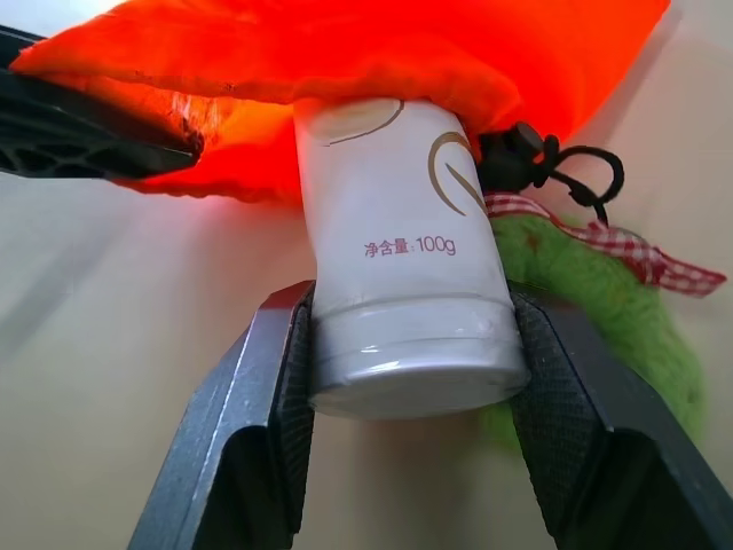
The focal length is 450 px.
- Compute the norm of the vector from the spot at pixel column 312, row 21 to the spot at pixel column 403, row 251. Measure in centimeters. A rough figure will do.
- 5 centimeters
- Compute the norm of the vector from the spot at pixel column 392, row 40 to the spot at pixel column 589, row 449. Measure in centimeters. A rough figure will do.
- 8 centimeters
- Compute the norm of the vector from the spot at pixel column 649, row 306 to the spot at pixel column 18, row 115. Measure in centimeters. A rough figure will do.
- 15 centimeters
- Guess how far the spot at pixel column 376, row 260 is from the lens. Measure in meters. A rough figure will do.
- 0.08 meters
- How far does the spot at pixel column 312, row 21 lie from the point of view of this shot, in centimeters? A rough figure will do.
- 9 centimeters
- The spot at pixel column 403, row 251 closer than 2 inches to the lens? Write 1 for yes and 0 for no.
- 0
